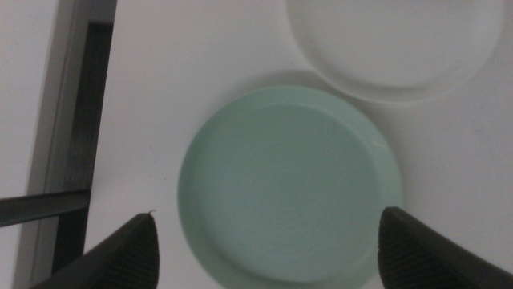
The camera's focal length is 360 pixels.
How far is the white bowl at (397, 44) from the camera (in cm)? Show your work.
True span ≈ 16.3 cm
Edge pixels: (303, 50), (492, 50)
Span in pixels = 492 - 303 = 189 px
Depth = focal length * true span / span in pixels = 360 * 16.3 / 189 = 31.0 cm
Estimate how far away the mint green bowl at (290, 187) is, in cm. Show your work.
True span ≈ 18.6 cm
Edge pixels: (178, 187), (401, 187)
Span in pixels = 401 - 178 = 223 px
Depth = focal length * true span / span in pixels = 360 * 18.6 / 223 = 30.0 cm
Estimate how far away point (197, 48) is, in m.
0.33
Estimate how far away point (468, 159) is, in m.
0.31
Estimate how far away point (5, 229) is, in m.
0.31
